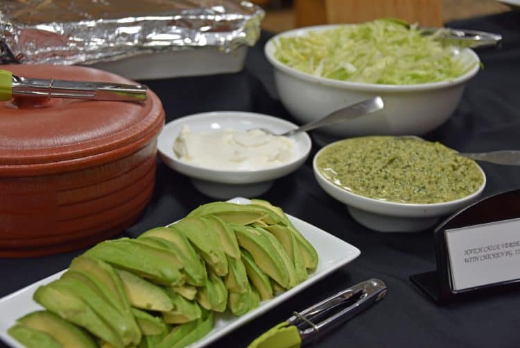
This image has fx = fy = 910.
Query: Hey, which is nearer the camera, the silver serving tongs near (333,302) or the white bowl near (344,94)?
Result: The silver serving tongs.
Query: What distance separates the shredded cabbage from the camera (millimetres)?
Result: Approximately 1117 millimetres.
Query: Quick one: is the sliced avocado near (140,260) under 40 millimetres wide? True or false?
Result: True.
